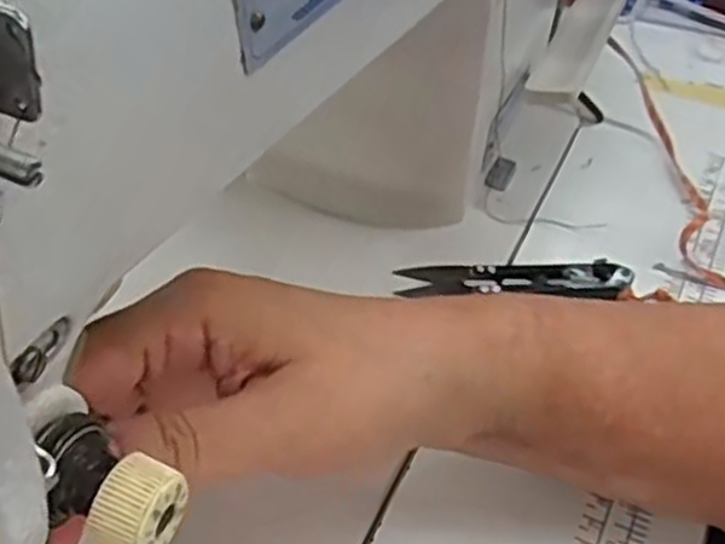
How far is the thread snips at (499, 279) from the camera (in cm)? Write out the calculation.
Endpoints: (396, 276), (635, 276)
Physical span ≈ 10.9 cm
Apparent span = 635 − 396 = 239 px
Focal length ≈ 880 px
Depth = focal length × physical span / apparent span = 880 × 10.9 / 239 = 40.1 cm
